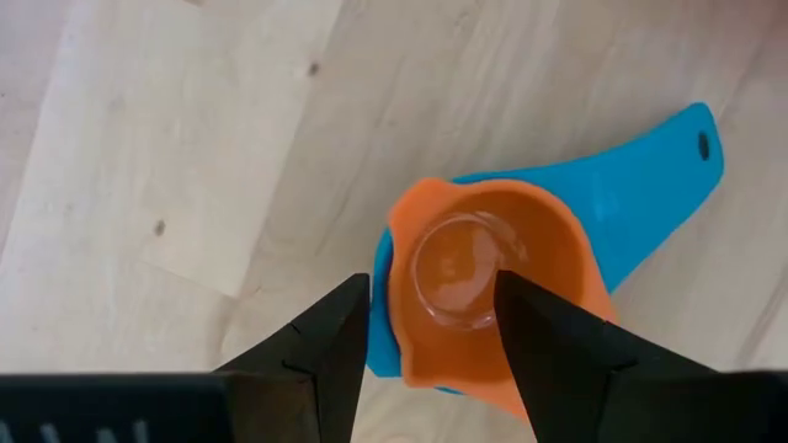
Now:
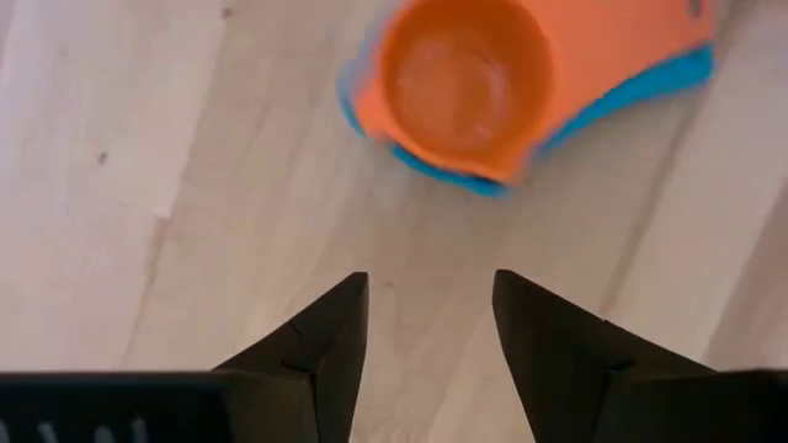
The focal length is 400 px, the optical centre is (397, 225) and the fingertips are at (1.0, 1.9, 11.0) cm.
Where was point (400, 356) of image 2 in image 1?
out of view
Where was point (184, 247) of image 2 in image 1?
[249, 332]
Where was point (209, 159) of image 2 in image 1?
[286, 235]
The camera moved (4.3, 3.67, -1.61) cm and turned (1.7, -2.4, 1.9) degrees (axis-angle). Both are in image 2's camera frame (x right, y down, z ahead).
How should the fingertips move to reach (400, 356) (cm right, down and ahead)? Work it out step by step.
Same point in image 1: out of view, so can't triangulate
Estimated depth ≈ 16.6 cm
Right of the camera = (x − centre x) × depth ÷ focal length = (400 − 397) × 16.6 ÷ 400 = 0.1 cm
Down from the camera = (y − centre y) × depth ÷ focal length = (356 − 225) × 16.6 ÷ 400 = 5.4 cm
Offset = (right, down, depth) − fingertips = (0.1, 5.4, 16.6) − (1.0, 1.9, 11.0) = (-0.9, 3.5, 5.6) cm
Between the fingers? no
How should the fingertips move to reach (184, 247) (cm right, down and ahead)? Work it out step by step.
Same point in image 1: (249, 332)
Lens distortion: small
Without the rotation = (249, 332) rotated by (-1.7, 2.4, -1.9) degrees = (270, 348)
Shift in y = 348 − 247 = 101 px
Pixels from centre = 348 − 225 = 123 px
Depth = (focal length × move down − pixels from centre × move ahead) ÷ shift = (400 × 3.67 − 123 × (-1.61)) ÷ 101 = (1468 − (-198.03)) ÷ 101 = 1666.03 ÷ 101 = 16.5 cm
Right of the camera = (x − centre x) × depth ÷ focal length = (184 − 397) × 16.5 ÷ 400 = -8.8 cm
Down from the camera = (y − centre y) × depth ÷ focal length = (247 − 225) × 16.5 ÷ 400 = 0.9 cm
Offset = (right, down, depth) − fingertips = (-8.8, 0.9, 16.5) − (1.0, 1.9, 11.0) = (-9.8, -1.0, 5.5) cm
Between the fingers? no
